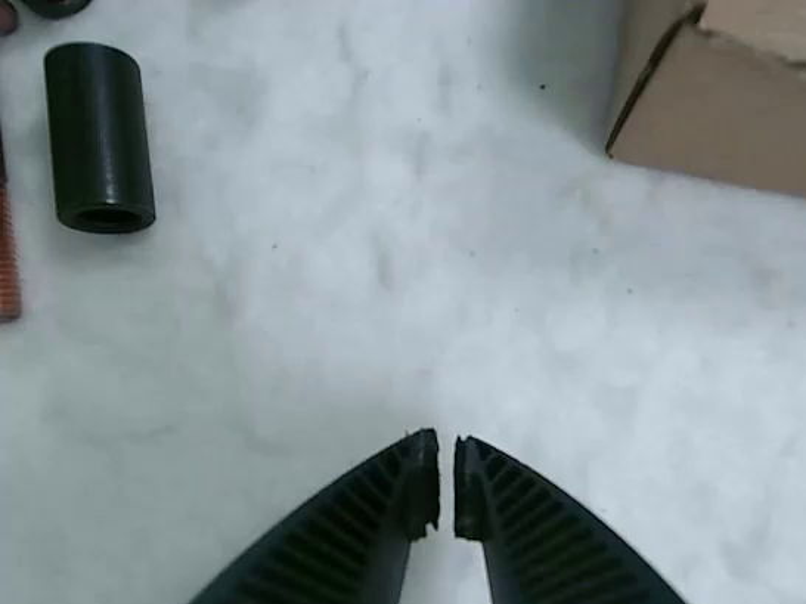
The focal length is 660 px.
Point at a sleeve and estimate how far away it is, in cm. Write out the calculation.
Location: (101, 138)
Endpoints: (90, 43), (107, 233)
Span in pixels = sqrt((107 - 90)^2 + (233 - 43)^2) = 191 px
Actual span ≈ 3.9 cm
Distance from the camera = focal length * actual span / span in pixels = 660 * 3.9 / 191 = 13.5 cm
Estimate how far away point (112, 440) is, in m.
0.145
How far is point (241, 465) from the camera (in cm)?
14.7
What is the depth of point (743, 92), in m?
0.124
